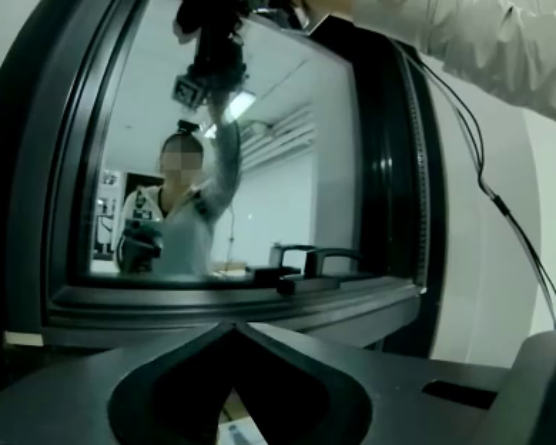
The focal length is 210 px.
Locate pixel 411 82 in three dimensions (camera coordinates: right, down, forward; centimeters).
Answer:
(39.2, -38.2, 51.9)

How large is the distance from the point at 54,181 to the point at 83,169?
10.0cm

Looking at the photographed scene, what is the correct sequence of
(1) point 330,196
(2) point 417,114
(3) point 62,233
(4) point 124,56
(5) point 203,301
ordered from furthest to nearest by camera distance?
(1) point 330,196, (2) point 417,114, (4) point 124,56, (5) point 203,301, (3) point 62,233

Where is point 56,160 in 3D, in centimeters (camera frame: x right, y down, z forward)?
(-16.6, -4.9, 10.7)

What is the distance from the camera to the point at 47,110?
9.2 centimetres

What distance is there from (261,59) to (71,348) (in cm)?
244.4

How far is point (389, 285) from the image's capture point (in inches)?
16.96

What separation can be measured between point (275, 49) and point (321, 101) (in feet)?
4.80

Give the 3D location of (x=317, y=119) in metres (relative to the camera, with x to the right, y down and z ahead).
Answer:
(0.170, -0.414, 0.837)

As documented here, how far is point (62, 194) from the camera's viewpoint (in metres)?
0.13

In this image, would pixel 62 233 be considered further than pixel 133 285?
No

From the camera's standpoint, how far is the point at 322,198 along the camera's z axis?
2.585 feet

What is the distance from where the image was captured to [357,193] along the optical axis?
0.65m

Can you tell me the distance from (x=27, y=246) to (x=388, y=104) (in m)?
0.77

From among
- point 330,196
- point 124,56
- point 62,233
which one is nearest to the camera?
point 62,233

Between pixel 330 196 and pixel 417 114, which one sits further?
pixel 330 196

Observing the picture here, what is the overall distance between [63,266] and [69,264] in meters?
0.02

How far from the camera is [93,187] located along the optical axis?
238 millimetres

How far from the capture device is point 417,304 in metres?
0.50

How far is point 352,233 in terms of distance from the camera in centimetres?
65.9

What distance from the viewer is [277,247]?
0.40 metres

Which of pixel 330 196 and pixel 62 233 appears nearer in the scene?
pixel 62 233

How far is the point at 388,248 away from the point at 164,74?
102.06 inches
